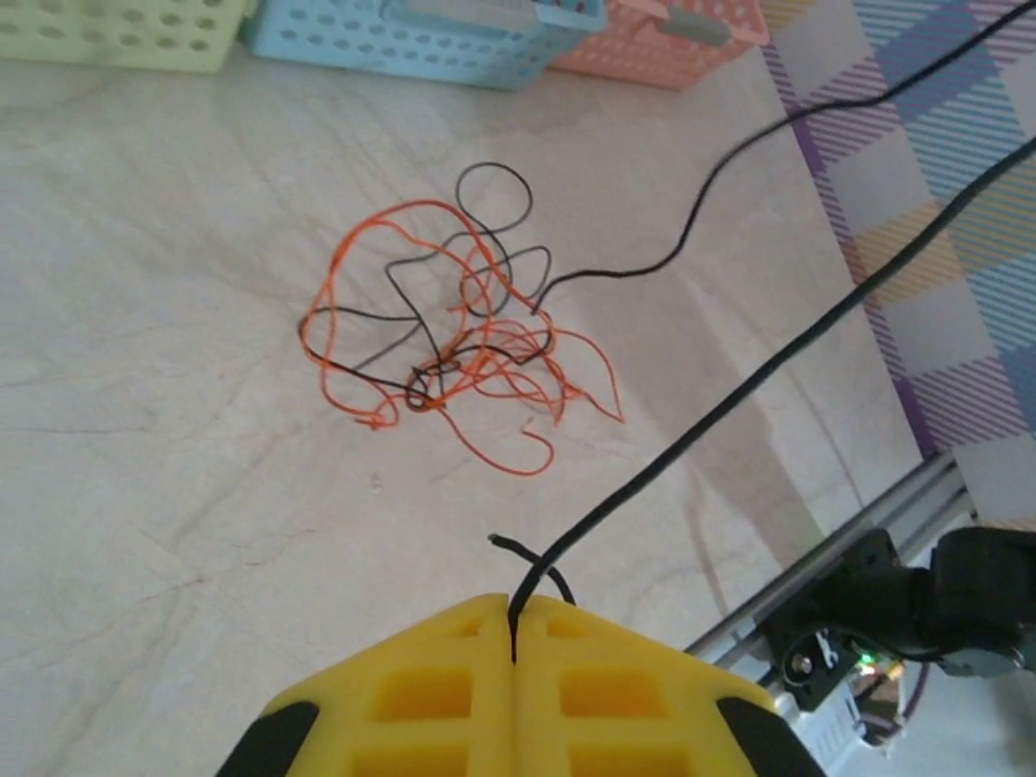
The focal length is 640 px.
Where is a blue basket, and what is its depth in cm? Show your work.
Pixel: (497, 44)
Edge pixels: (246, 44), (577, 44)
Size in the image = 577 - 246 = 331 px
Actual size ≈ 19.7 cm
Depth = focal length * actual size / size in the image = 640 * 19.7 / 331 = 38.1 cm
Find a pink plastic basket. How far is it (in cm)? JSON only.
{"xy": [645, 47], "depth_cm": 47.4}
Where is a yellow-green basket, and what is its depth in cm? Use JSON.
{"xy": [127, 33], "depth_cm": 27.4}
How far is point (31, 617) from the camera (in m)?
0.23
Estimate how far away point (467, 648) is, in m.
0.07
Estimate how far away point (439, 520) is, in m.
0.33
